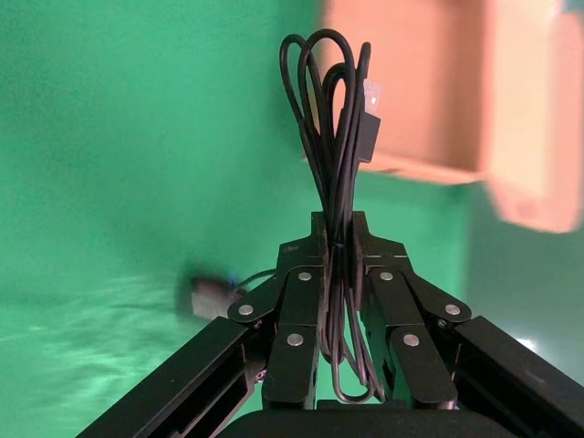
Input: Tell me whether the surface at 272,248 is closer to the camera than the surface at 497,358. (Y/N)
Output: N
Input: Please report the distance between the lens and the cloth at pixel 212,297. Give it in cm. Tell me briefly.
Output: 33.9 centimeters.
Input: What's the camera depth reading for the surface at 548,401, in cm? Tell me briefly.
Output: Approximately 7.1 centimeters.
